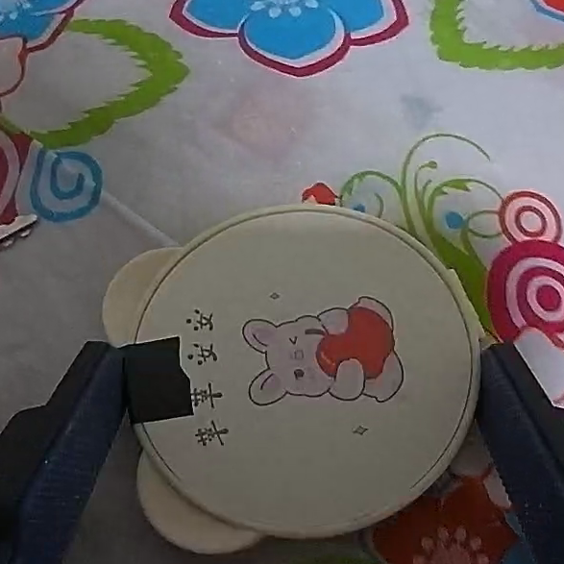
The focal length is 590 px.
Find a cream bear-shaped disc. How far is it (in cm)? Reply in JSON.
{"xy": [324, 333], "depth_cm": 11.9}
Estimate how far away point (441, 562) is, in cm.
10.2
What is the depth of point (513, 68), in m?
0.179
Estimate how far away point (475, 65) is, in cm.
18.0
